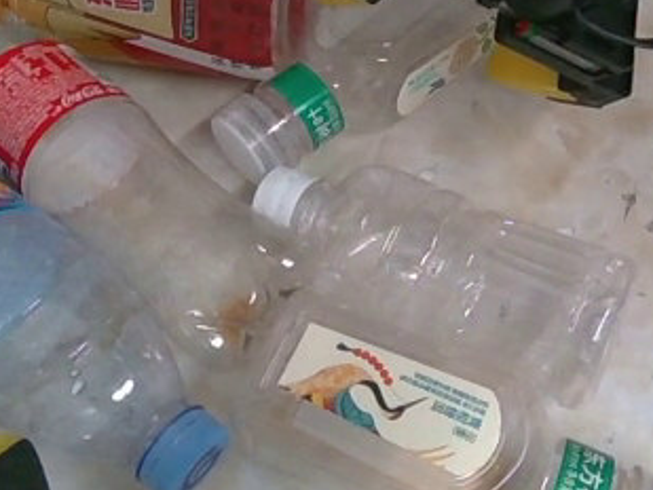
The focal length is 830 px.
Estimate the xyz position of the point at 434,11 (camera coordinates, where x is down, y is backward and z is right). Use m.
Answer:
(-0.112, -0.390, 0.051)

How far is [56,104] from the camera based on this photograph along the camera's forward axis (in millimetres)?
353

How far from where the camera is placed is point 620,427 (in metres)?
0.340

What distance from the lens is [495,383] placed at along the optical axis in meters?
0.294

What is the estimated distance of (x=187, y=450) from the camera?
30.2 cm

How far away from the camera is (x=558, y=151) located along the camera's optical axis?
1.336 feet

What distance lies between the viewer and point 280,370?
30.0 cm

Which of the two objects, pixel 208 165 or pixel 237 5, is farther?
pixel 208 165

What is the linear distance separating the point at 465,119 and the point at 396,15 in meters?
0.066

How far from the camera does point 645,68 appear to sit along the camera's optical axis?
431 millimetres

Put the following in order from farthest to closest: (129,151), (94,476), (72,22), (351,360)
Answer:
(72,22), (129,151), (94,476), (351,360)

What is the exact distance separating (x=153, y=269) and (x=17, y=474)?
11.37 inches

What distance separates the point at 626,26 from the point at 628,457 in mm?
176

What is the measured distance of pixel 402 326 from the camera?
0.359 meters

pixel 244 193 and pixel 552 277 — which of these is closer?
pixel 552 277

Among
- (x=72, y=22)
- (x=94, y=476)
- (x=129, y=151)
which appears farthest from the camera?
(x=72, y=22)

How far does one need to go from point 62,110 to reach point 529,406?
8.62 inches

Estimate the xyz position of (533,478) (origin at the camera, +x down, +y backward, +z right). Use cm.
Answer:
(7.9, -28.2, 7.1)

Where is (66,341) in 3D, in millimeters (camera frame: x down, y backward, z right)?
(34, -315, -91)

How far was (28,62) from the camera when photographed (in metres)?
0.365

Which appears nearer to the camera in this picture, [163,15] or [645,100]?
[163,15]

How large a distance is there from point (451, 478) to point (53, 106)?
0.706ft

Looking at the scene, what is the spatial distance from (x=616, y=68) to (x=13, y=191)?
245 mm
